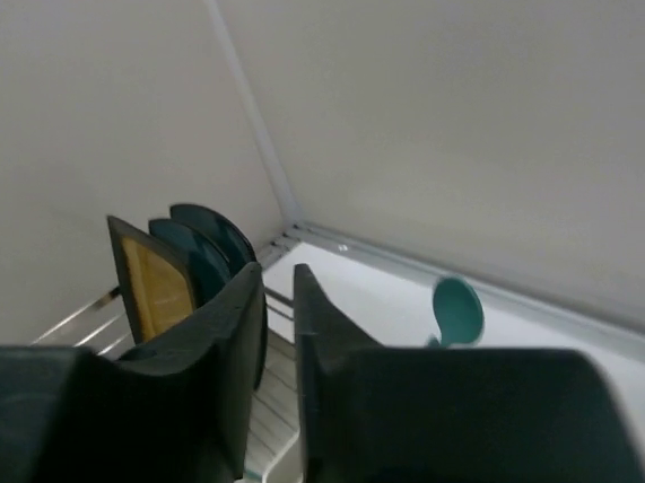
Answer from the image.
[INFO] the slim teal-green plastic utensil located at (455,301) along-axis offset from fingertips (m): 0.052
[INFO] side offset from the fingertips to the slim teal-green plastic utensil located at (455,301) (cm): 10.4 to the right
